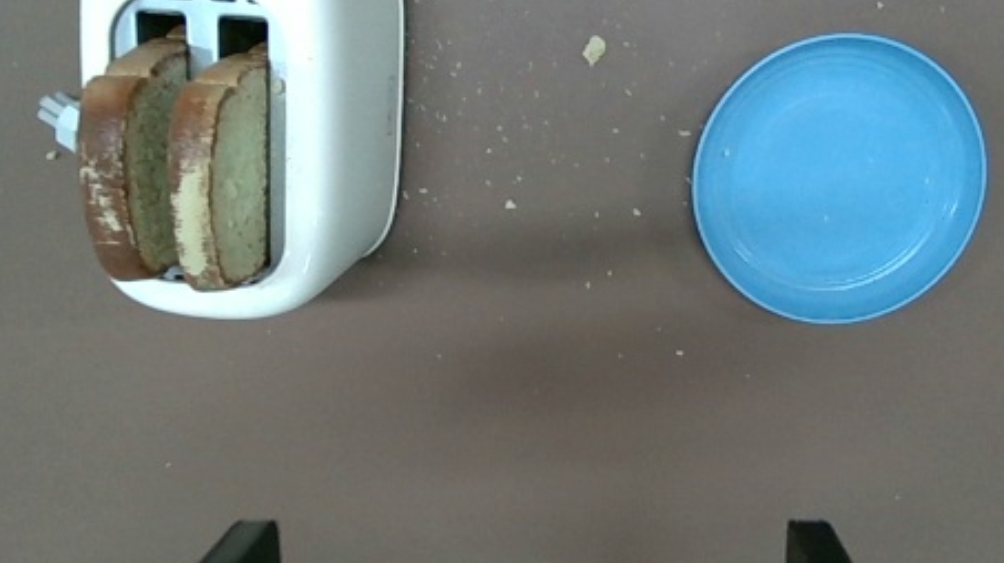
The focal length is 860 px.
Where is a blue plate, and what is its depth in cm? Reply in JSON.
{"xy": [841, 158], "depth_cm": 59.3}
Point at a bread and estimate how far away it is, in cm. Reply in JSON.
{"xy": [220, 109], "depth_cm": 37.6}
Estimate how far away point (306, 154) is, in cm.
43.6
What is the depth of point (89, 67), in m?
0.427
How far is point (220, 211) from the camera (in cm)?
38.6
